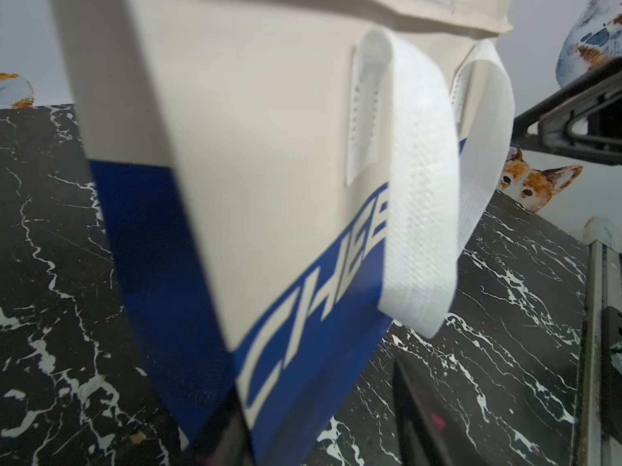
Question: Please say if the bag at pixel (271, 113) is on the left or right of the tool.
Answer: Left.

Question: Tell me how far into the scene the bag sits, measured from the camera.
Answer: About 5.0 cm.

Question: In the wrist image, what vertical offset does the bag have from the end effector's pointing axis?
Answer: Up by 8.1 cm.

